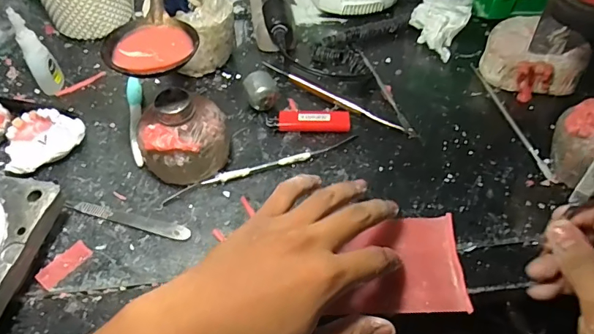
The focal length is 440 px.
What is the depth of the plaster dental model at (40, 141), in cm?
39.6
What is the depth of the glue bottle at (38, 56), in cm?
42.1
